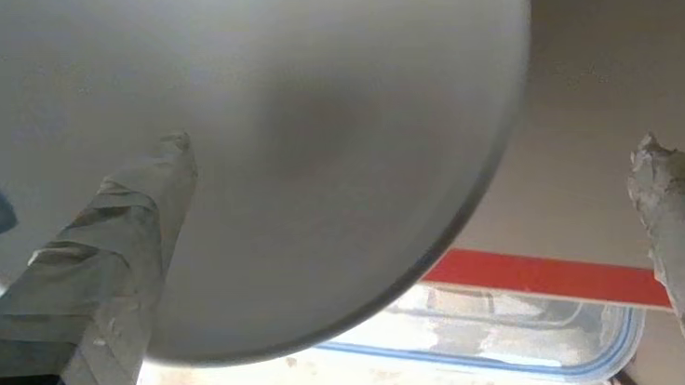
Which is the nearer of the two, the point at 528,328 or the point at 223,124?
the point at 223,124

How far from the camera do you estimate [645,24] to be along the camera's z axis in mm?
153

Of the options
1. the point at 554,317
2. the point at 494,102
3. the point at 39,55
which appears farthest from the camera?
the point at 554,317

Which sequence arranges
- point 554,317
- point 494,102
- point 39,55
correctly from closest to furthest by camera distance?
point 494,102
point 39,55
point 554,317

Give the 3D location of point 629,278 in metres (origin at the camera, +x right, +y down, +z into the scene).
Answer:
(0.075, 0.022, 0.153)

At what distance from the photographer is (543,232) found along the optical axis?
0.156 m

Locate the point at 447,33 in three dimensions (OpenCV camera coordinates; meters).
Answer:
(0.022, -0.033, 0.123)

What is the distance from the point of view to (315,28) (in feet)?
0.478

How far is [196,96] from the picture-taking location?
15.2 cm

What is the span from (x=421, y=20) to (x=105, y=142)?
0.255 ft

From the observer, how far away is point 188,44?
0.492 feet

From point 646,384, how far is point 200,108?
36.8 cm

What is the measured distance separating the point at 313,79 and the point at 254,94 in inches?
0.61

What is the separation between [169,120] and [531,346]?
0.889ft

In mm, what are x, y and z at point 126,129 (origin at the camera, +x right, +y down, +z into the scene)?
(-51, -15, 145)

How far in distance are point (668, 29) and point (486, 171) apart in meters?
0.081

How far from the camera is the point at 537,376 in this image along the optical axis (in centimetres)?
34.3

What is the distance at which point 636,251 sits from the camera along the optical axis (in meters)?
0.153

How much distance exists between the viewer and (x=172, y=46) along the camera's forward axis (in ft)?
0.489

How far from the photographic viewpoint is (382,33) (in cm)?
13.7

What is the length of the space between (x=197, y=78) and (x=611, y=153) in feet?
0.354

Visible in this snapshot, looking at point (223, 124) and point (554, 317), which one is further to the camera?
point (554, 317)

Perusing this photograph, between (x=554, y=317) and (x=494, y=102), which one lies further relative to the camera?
(x=554, y=317)
